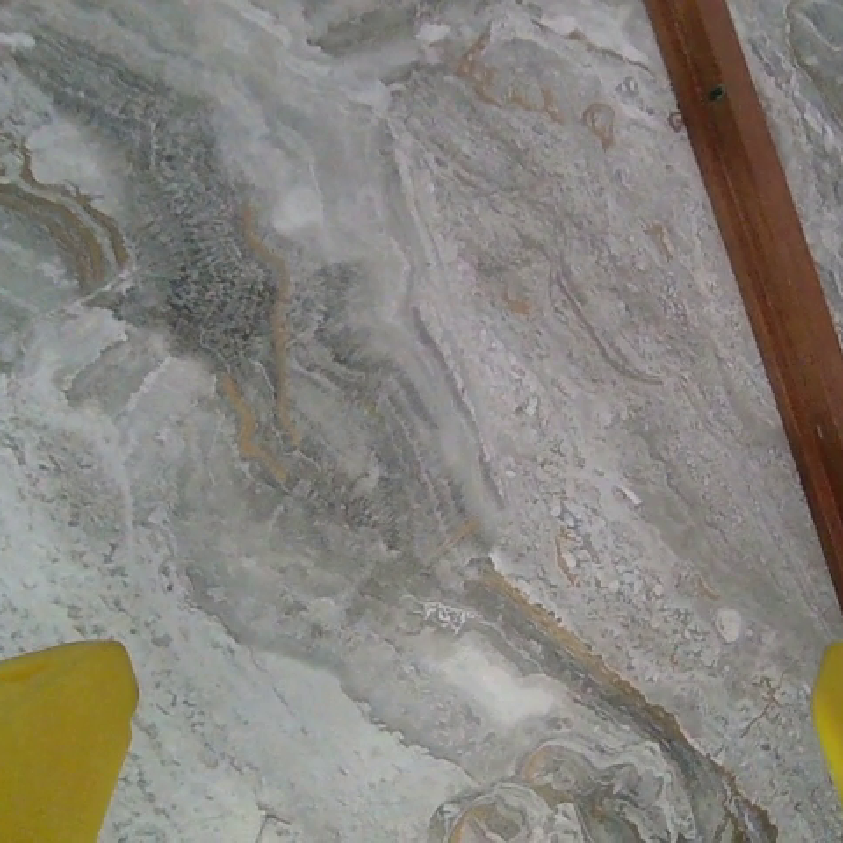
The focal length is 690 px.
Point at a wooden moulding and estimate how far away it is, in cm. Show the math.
Location: (698, 43)
Edge pixels: (757, 339), (829, 315)
Size in the image = √((829 − 757)² + (339 − 315)²) = 76 px
Physical size ≈ 2.4 cm
Distance from the camera = focal length × physical size / size in the image = 690 × 2.4 / 76 = 21.8 cm
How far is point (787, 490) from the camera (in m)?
0.234
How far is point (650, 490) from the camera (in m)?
0.211
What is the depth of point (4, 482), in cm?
14.4
